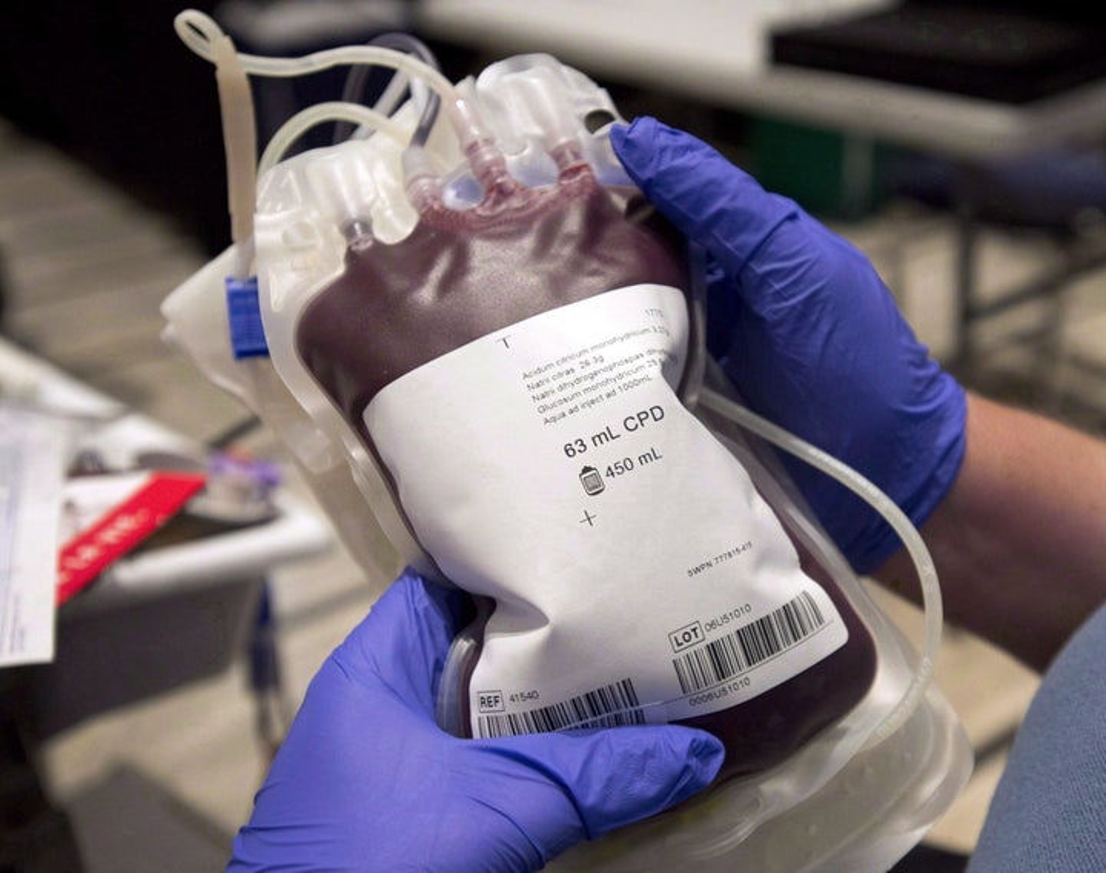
open gripper how much for the white paper at (595, 524)? Answer in inches. Leave out the unit.
Answer:
3.5
Find the real distance, not the image one, between the blue plastic clip at (245, 318) and the white paper at (595, 524). Answer in inches. Leave out the unit.
Answer:
4.9
